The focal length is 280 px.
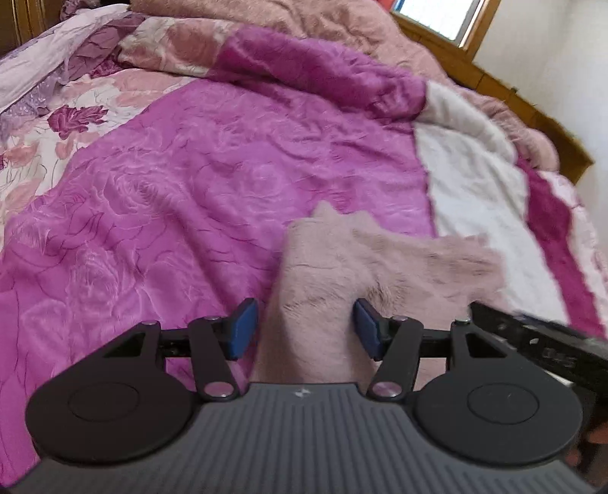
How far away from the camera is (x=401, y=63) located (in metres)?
0.617

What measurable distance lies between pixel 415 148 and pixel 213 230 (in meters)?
0.413

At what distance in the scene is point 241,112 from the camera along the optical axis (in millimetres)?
370

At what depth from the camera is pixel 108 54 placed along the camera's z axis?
37.5 cm

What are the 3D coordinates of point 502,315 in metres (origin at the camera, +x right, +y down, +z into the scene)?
(0.141, 0.055, 0.160)

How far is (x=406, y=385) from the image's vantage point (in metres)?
0.061

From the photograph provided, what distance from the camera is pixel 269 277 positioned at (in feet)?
0.648

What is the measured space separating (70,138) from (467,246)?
44.1cm

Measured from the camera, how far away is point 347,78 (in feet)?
1.397

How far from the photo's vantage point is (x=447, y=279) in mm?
201

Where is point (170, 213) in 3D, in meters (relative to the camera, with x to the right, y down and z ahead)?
(-0.107, -0.020, 0.210)

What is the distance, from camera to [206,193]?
23.6 centimetres

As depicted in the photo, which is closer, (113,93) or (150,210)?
(150,210)

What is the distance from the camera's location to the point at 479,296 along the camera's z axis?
0.637ft

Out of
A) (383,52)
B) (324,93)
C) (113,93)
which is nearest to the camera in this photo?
(113,93)

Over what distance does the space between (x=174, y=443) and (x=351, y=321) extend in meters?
0.116

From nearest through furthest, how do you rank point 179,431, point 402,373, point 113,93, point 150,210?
point 179,431
point 402,373
point 150,210
point 113,93

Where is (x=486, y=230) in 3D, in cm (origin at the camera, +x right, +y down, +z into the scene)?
(26.8, -1.1, 35.4)

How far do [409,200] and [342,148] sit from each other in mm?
117

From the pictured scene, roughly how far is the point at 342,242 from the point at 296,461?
15.3 centimetres

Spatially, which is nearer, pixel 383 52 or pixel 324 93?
pixel 324 93

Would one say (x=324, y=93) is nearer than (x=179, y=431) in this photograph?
No

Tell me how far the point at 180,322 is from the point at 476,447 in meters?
0.166
